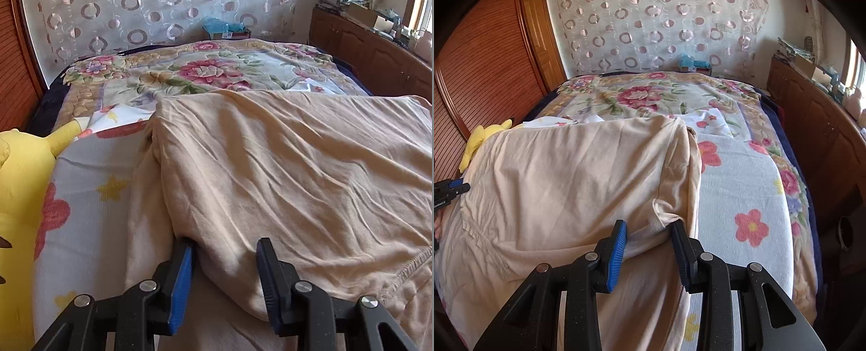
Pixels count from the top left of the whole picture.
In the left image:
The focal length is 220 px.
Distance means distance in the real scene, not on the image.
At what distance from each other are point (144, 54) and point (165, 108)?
0.999m

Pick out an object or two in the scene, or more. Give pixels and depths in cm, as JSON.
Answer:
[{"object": "beige garment", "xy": [304, 171], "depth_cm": 14.9}, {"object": "floral blanket", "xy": [213, 69], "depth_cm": 83.9}]

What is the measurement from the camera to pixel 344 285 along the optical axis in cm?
10.0

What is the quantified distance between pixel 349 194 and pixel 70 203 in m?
0.204

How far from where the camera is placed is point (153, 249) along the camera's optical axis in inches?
4.57

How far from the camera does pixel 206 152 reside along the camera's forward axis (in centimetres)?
15.5

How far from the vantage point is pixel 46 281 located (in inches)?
4.11

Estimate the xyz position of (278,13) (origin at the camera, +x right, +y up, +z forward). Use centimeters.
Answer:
(51.0, 139.7, 149.5)

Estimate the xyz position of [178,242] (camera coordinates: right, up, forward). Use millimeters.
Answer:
(-19, -34, 108)

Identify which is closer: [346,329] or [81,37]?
[346,329]

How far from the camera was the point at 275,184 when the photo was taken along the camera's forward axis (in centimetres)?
14.2

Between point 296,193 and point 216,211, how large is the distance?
0.055 metres

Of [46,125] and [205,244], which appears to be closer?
[205,244]

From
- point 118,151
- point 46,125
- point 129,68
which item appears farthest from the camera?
point 129,68

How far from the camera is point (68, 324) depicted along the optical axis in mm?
51

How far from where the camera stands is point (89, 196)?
148 mm

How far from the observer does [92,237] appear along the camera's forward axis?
0.418 ft

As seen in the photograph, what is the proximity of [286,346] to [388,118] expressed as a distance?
0.271 meters
